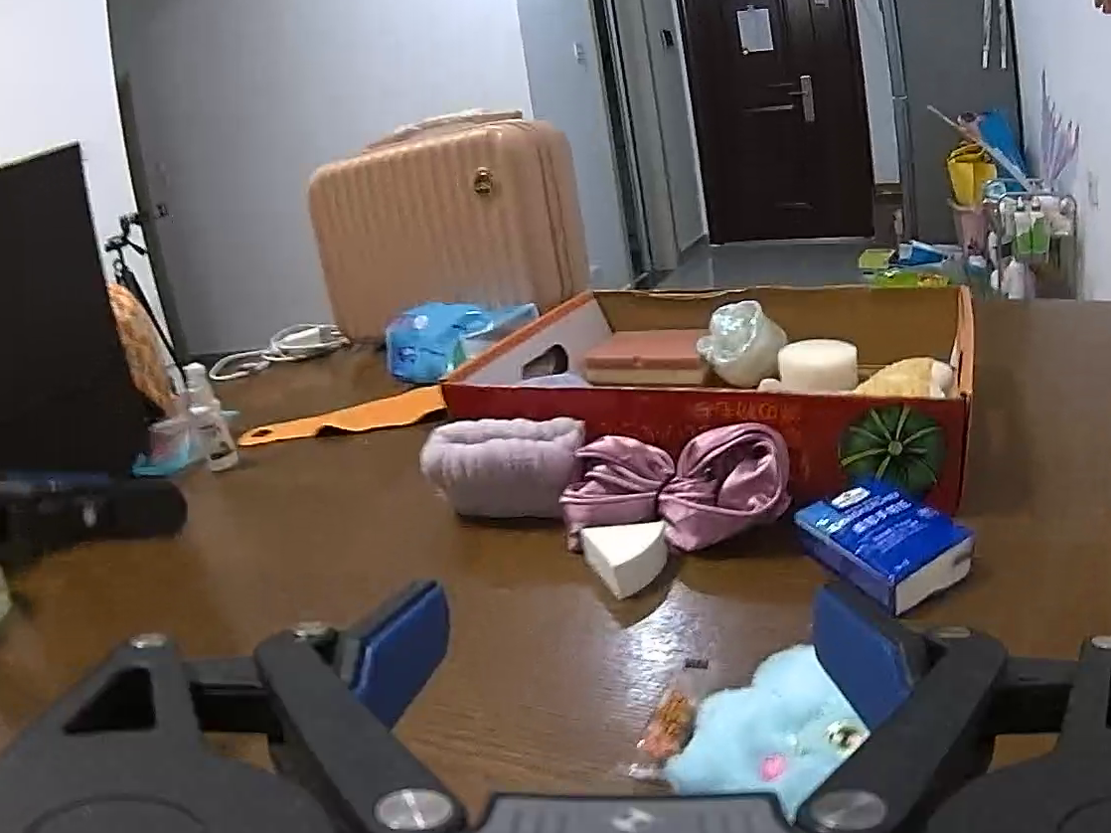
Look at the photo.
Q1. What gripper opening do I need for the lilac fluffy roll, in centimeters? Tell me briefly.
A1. Close to 6.0 cm.

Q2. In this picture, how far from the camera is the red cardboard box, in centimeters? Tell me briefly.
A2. About 39.6 cm from the camera.

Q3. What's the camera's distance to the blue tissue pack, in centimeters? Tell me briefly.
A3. I'd say 32.0 cm.

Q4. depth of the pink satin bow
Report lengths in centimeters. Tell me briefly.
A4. Close to 37.8 cm.

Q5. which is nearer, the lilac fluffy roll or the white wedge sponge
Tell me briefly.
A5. The white wedge sponge is in front.

